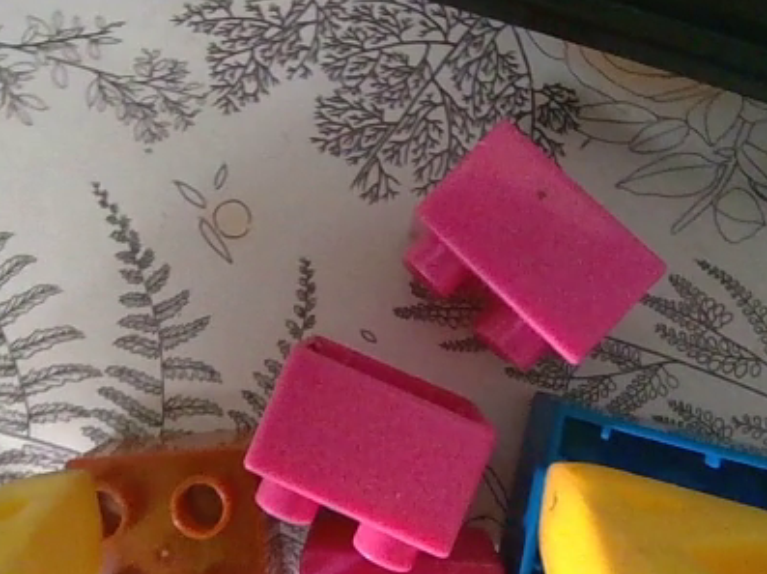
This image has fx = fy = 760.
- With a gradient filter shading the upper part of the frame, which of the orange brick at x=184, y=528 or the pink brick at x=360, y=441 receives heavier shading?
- The pink brick.
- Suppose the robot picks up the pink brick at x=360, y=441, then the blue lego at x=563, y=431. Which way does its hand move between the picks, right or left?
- Right.
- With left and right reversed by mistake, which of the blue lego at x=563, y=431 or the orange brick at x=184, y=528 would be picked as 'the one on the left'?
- The blue lego.
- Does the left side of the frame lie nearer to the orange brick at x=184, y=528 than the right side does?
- Yes.
